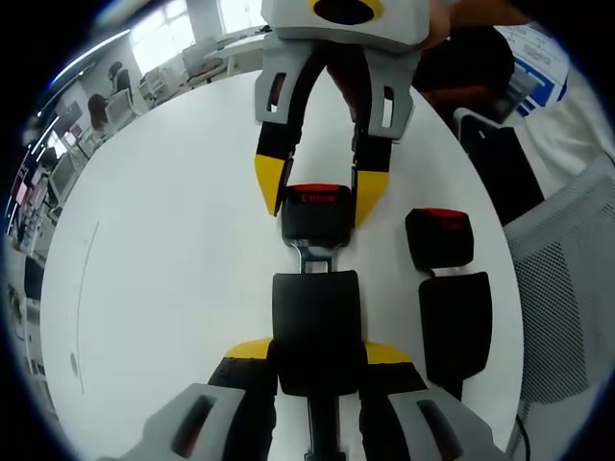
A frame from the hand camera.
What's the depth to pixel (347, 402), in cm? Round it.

10 centimetres.

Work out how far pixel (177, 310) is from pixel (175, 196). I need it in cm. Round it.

12 centimetres.

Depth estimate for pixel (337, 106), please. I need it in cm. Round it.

23 centimetres.

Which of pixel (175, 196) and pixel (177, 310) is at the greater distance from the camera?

Pixel (175, 196).

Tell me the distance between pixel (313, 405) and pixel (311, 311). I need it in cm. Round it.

5 centimetres.

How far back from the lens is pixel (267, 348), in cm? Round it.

9 centimetres.

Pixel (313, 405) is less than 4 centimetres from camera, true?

Nope.

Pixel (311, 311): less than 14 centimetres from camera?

Yep.

